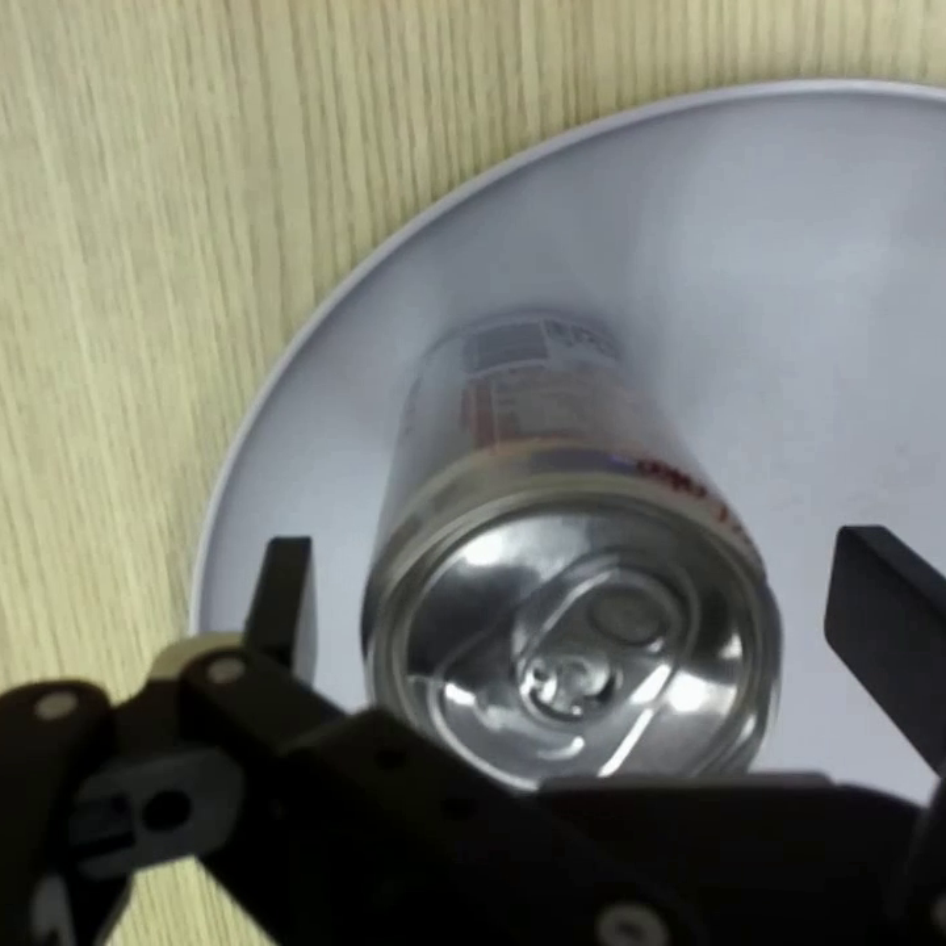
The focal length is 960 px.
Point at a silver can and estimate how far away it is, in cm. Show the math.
Pixel: (573, 622)
Edges: (373, 563), (745, 532)
Span in the image = √((745 - 373)² + (563 - 532)²) = 373 px
True span ≈ 4.8 cm
Depth = focal length × true span / span in the image = 960 × 4.8 / 373 = 12.4 cm
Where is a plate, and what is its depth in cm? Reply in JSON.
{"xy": [900, 277], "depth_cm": 20.8}
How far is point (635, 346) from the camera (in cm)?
21.5
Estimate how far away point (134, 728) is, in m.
0.11
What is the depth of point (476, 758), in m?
0.13
